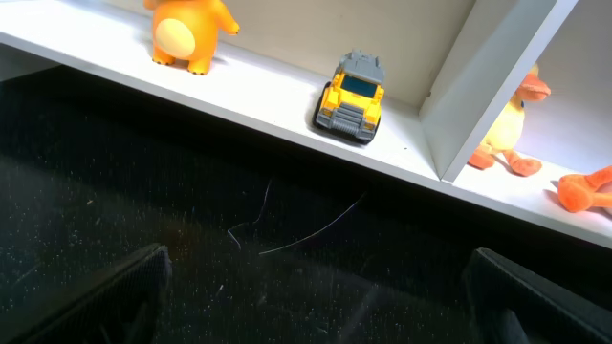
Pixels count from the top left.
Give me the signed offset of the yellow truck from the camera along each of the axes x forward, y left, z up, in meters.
(0.283, -0.044, 0.056)
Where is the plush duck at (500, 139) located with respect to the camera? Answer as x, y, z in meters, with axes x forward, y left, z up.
(0.352, -0.230, 0.037)
